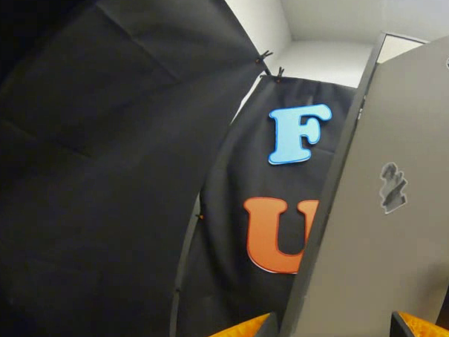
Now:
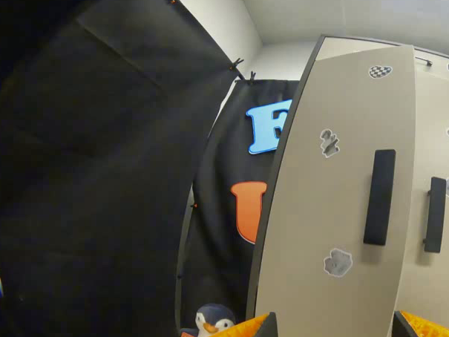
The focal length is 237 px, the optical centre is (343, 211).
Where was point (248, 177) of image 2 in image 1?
[265, 191]
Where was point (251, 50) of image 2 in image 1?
[280, 44]
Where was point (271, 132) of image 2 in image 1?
[297, 140]
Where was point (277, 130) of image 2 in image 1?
[304, 139]
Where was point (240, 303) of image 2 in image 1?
hidden
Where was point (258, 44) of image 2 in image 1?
[288, 39]
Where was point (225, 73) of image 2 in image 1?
[250, 66]
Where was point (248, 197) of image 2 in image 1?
[263, 216]
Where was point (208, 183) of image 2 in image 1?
[218, 193]
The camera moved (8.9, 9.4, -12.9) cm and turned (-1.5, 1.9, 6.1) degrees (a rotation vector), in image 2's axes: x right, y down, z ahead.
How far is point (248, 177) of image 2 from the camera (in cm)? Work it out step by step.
Same point in image 1: (265, 191)
Lens distortion: too large to triangulate
Estimated depth ≈ 99.2 cm
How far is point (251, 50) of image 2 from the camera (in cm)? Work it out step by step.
Same point in image 1: (280, 44)
Lens distortion: too large to triangulate
Estimated depth ≈ 160.7 cm
